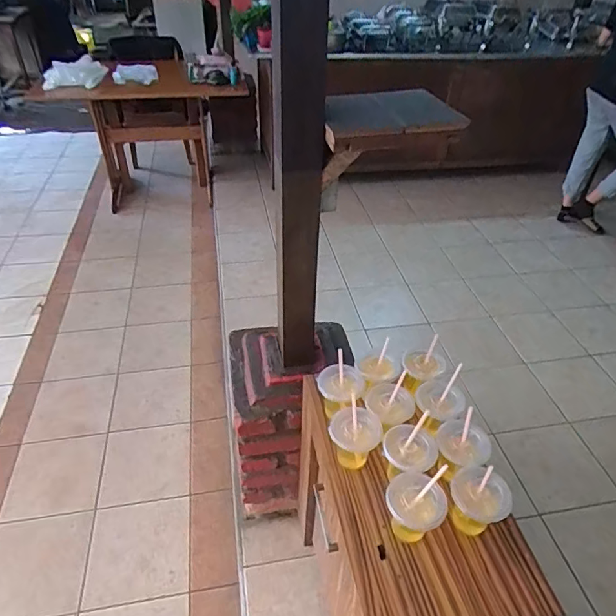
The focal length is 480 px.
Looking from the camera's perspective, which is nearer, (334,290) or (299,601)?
(299,601)

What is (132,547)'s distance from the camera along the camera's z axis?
1.431 m

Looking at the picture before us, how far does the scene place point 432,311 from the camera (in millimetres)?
2136

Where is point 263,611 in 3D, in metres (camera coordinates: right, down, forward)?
(-0.114, 0.771, 1.218)

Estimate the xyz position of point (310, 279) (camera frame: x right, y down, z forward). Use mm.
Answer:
(5, -65, 1084)

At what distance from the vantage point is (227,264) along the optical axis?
8.132 ft

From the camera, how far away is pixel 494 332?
2034 millimetres

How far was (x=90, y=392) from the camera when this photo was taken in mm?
1856

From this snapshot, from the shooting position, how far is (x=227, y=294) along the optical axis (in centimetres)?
224.2

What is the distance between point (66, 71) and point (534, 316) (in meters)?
2.438

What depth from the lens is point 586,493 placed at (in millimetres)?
1482

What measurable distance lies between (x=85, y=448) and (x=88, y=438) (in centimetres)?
3.8

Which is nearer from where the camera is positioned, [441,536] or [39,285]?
[441,536]

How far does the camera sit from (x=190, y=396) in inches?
73.30

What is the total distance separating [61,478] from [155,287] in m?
1.023

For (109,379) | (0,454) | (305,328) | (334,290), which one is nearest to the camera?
(305,328)

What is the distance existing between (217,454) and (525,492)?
100.9 centimetres

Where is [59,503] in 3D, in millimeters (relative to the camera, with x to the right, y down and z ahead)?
(-796, 628, 1536)

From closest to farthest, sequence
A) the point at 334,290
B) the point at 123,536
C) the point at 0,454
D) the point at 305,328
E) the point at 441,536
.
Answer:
the point at 441,536
the point at 305,328
the point at 123,536
the point at 0,454
the point at 334,290

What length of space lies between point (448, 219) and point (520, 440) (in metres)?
1.435

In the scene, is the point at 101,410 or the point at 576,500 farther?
the point at 101,410

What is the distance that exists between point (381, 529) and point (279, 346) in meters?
0.538

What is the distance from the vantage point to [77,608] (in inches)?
50.83
